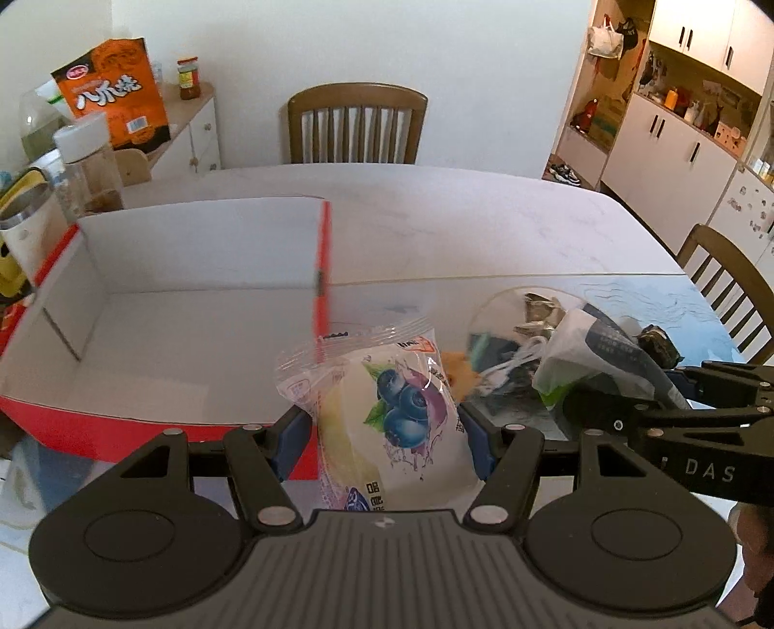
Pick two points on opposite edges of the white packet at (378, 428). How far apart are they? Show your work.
Real size ≈ 5.1 cm
Edges: (319, 447), (454, 404)
Apparent size = sqrt((454 - 319)^2 + (447 - 404)^2) = 142 px
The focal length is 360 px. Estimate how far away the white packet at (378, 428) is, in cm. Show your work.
Distance = focal length * real size / apparent size = 360 * 5.1 / 142 = 12.9 cm
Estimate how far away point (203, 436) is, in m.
0.166
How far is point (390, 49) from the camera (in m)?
0.903
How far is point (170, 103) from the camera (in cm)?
79.2
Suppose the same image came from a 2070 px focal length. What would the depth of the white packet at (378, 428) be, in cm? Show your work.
Distance = focal length * real size / apparent size = 2070 * 5.1 / 142 = 74.3 cm
